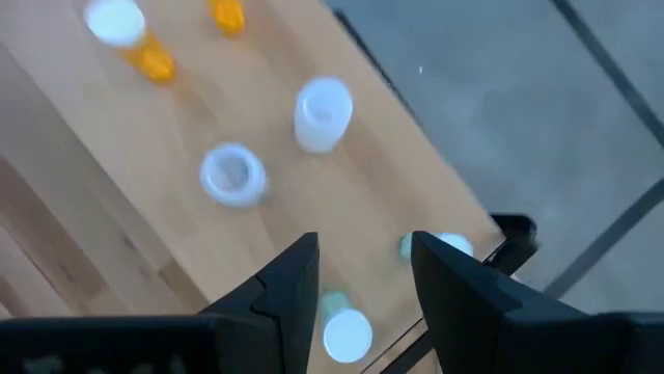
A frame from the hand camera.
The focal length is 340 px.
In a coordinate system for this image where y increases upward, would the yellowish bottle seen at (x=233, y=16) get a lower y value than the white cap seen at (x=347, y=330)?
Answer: No.
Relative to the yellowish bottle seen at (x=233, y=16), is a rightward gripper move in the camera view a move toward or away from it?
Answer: Away from.
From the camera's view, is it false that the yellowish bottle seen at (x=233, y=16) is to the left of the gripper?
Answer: No.
